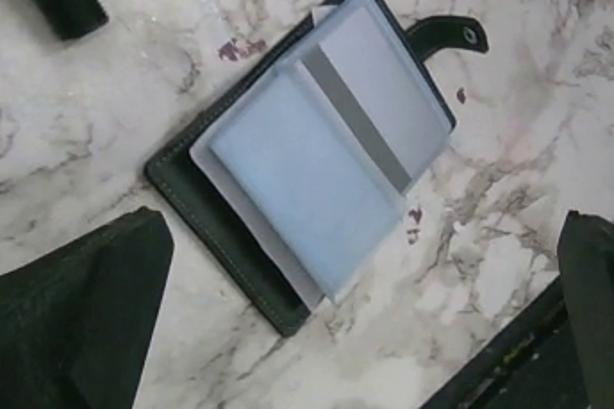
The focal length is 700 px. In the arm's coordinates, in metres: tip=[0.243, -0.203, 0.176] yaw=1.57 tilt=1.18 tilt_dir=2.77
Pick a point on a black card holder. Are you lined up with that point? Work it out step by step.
Black card holder: pixel (320, 152)
Going straight down, the gripper lands at: (98, 242)
Offset right in the image ~ 0.094 m
Offset up in the image ~ 0.043 m
Image right, in the arm's axes = (cos(yaw), sin(yaw)) = (cos(1.57), sin(1.57)) = (0.001, 1.000)
Image up, in the arm's axes = (-sin(yaw), cos(yaw)) = (-1.000, 0.001)
Move = offset right * image right + offset up * image up = 0.094 * (0.001, 1.000) + 0.043 * (-1.000, 0.001) = (-0.043, 0.094) m
Goal = tip + move = (0.243, -0.203) + (-0.043, 0.094) = (0.200, -0.109) m
Length of the move = sqrt((-0.043)**2 + 0.094**2) = 0.103 m
Lined up (within 0.02 m)? 0.103 >= 0.02, so no
